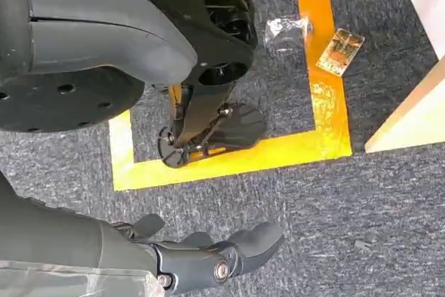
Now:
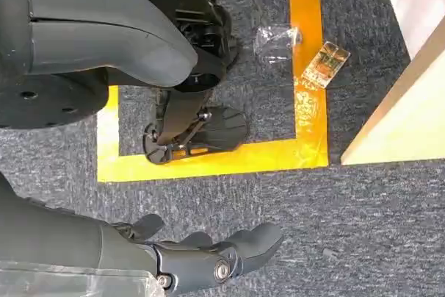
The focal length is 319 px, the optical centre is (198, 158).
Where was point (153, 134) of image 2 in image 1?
[169, 137]
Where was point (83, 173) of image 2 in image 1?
[99, 183]
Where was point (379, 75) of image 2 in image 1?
[397, 58]
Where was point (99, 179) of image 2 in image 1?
[116, 188]
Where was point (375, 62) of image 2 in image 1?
[392, 45]
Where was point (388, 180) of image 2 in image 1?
[416, 164]
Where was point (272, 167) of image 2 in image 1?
[293, 161]
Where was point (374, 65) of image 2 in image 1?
[390, 48]
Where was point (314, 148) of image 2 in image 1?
[336, 138]
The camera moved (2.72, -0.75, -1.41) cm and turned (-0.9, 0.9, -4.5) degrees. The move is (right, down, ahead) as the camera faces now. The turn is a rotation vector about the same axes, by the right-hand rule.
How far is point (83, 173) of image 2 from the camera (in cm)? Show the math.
In image 1: (99, 183)
Lens distortion: small
Corrected for the turn = (99, 183) rotated by (0.9, -0.9, 4.5) degrees = (92, 170)
Shift in x = 92 − 83 = 9 px, too small to triangulate
Depth by eye ≈ 77.7 cm
